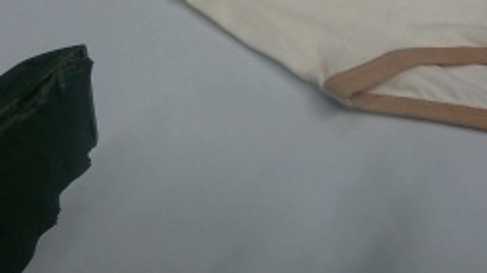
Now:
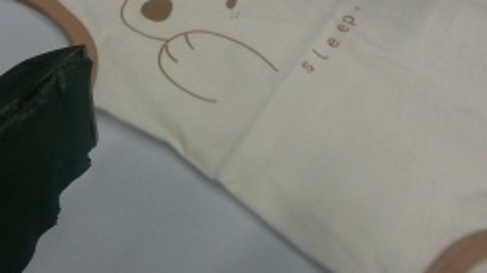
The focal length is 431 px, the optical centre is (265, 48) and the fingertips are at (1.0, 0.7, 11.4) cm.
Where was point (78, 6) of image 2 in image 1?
out of view
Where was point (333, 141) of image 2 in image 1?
out of view
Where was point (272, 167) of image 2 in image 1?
out of view
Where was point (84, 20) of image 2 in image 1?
out of view
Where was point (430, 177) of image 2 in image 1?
[386, 8]
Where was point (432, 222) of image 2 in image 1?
[382, 36]
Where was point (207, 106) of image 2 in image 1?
out of view
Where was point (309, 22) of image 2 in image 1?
out of view
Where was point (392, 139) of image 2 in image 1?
out of view
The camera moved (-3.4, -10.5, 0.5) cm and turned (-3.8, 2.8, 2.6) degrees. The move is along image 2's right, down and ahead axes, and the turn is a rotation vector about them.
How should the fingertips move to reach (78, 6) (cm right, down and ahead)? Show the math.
Match in image 1: out of view, so can't triangulate
Estimated depth ~ 28.6 cm
Right of the camera = (x - centre x) * depth / focal length = (78 - 265) * 28.6 / 431 = -12.4 cm
Down from the camera = (y - centre y) * depth / focal length = (6 - 48) * 28.6 / 431 = -2.8 cm
From the fingertips = (right, down, depth) - fingertips = (-12.4, -2.8, 28.6) - (1.0, 0.7, 11.4) = (-13.4, -3.5, 17.2) cm
If I closed now, would that point be between the fingertips? no
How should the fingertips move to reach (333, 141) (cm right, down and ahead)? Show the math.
Match in image 1: out of view, so can't triangulate
Estimated depth ~ 23.2 cm
Right of the camera = (x - centre x) * depth / focal length = (333 - 265) * 23.2 / 431 = 3.7 cm
Down from the camera = (y - centre y) * depth / focal length = (141 - 48) * 23.2 / 431 = 5.0 cm
From the fingertips = (right, down, depth) - fingertips = (3.7, 5.0, 23.2) - (1.0, 0.7, 11.4) = (2.7, 4.3, 11.8) cm
If I closed now, would that point be between the fingertips? no
